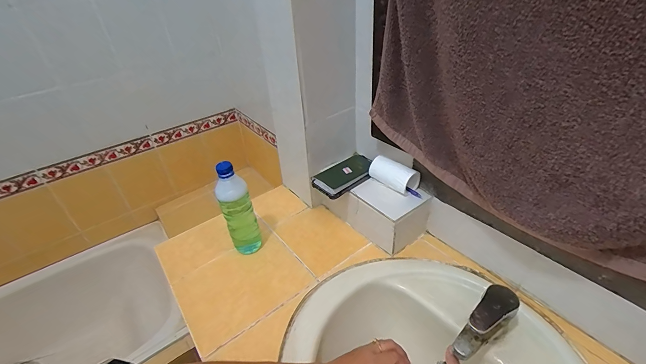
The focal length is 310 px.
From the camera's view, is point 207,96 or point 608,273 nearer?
point 608,273

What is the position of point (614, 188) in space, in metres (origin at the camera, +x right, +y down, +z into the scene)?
(0.338, 0.008, 0.358)

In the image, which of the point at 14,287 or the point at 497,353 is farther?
the point at 14,287

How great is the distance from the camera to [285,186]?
0.924 metres

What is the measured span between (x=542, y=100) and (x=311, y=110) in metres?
0.426

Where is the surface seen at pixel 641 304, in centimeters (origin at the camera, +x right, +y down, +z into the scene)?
(45.5, 17.5, 43.9)

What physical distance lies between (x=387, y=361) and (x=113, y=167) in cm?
144.2

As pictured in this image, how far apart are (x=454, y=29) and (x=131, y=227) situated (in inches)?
64.57

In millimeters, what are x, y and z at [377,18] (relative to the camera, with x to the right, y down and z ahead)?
(99, -297, 562)

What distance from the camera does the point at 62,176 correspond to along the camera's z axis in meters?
1.298

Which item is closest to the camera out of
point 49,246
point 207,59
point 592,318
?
point 592,318

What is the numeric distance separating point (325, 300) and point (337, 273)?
2.47 inches

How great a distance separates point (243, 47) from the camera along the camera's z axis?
1277 mm

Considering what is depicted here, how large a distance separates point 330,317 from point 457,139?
394 millimetres

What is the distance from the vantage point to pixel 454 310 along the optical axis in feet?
1.919

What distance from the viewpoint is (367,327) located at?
0.590 metres

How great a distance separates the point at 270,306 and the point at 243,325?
0.193ft

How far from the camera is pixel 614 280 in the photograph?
0.453 m

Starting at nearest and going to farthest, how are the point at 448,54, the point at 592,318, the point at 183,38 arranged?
the point at 448,54 → the point at 592,318 → the point at 183,38

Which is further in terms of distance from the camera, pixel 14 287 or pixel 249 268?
pixel 14 287

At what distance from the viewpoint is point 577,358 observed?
1.611 ft

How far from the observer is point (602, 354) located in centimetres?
49.3

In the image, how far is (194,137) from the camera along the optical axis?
1.526m
